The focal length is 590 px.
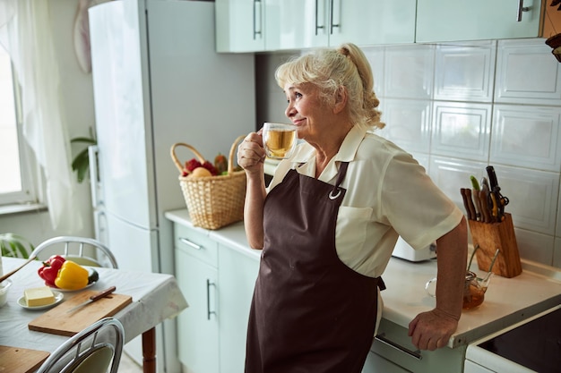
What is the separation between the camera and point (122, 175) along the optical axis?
294cm

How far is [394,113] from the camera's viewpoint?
2.38 m

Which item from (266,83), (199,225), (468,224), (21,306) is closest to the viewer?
(21,306)

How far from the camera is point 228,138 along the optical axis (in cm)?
297

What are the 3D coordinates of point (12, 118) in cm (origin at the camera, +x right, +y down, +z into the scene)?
(-152, -39, 336)

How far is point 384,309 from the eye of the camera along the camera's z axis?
65.9 inches

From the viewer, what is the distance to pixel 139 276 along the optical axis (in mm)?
2049

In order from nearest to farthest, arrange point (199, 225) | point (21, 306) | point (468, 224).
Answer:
point (21, 306), point (468, 224), point (199, 225)

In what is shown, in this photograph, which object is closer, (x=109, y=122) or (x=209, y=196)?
(x=209, y=196)

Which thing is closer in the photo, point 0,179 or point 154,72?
point 154,72

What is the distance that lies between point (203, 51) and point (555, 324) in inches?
75.5

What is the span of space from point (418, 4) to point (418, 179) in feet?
1.92

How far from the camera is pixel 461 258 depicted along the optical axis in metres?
1.52

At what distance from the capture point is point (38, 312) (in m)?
1.78

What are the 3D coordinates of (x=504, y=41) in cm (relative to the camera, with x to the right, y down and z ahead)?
(73, -47, 194)

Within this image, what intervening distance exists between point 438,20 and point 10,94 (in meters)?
2.54

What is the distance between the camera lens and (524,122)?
192cm

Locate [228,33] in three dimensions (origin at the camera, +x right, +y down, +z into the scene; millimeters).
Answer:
(-235, -700, 2713)

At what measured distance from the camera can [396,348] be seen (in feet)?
5.50

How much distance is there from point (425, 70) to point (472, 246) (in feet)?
2.22

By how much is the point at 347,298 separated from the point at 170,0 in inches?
67.5

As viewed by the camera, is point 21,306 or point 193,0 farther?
point 193,0

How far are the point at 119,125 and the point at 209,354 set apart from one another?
3.84ft
